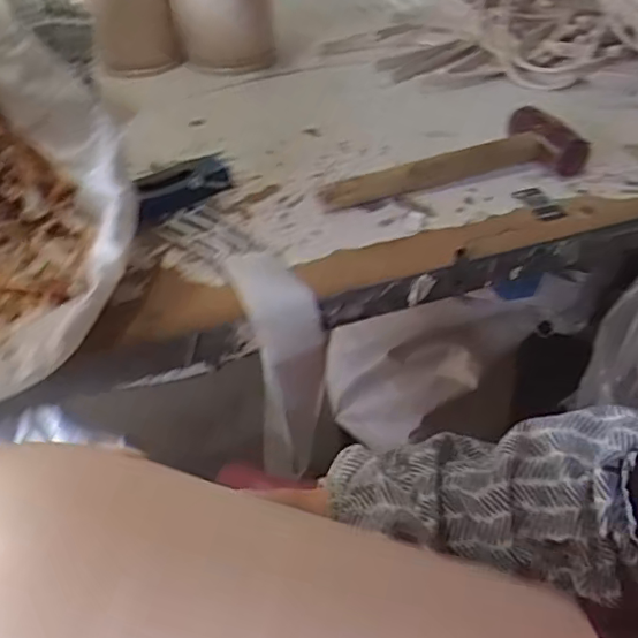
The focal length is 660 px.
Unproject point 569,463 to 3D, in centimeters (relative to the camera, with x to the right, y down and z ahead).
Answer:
(15.7, 9.1, 41.3)

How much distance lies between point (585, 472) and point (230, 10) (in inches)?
34.03

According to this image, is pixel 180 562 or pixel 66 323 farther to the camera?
pixel 66 323

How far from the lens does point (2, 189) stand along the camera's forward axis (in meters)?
0.611

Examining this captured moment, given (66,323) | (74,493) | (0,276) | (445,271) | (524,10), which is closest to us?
(74,493)

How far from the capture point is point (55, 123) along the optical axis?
0.585 meters

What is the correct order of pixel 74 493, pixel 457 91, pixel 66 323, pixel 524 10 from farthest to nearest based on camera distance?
pixel 524 10 > pixel 457 91 > pixel 66 323 > pixel 74 493

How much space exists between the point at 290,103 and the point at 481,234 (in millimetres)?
438

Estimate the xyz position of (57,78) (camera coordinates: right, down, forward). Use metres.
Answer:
(-0.226, -0.207, 0.567)

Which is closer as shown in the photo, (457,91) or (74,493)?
(74,493)

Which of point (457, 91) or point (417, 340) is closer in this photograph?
point (457, 91)

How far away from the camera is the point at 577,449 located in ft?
1.376

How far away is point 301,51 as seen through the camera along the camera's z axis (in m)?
1.013

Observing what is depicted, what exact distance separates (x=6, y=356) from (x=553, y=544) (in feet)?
1.295

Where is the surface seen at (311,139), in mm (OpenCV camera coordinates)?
(-9, -218, 803)

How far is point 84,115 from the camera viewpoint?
1.917 ft

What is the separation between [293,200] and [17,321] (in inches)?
12.05

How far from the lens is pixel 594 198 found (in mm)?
698

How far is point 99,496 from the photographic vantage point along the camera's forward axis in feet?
0.899

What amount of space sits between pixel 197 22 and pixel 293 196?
497mm

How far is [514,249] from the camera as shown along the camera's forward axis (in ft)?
2.125

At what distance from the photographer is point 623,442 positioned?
1.318 ft

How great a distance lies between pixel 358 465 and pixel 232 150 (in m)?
0.479
